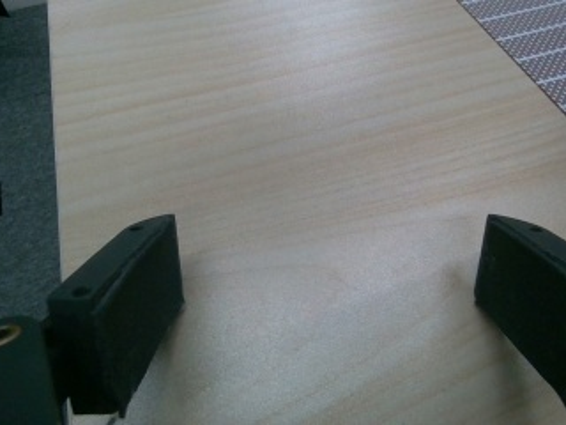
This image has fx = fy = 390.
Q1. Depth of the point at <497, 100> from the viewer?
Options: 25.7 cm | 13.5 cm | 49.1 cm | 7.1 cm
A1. 13.5 cm

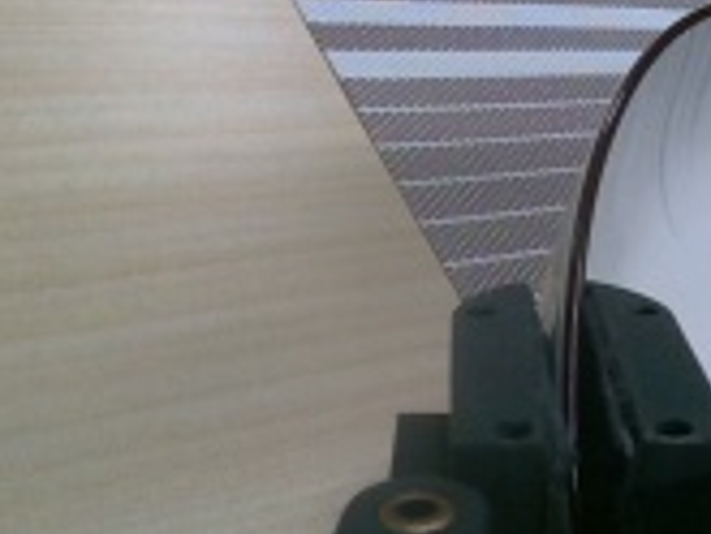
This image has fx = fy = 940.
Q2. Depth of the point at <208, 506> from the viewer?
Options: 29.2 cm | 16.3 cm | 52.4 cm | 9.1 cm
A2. 16.3 cm

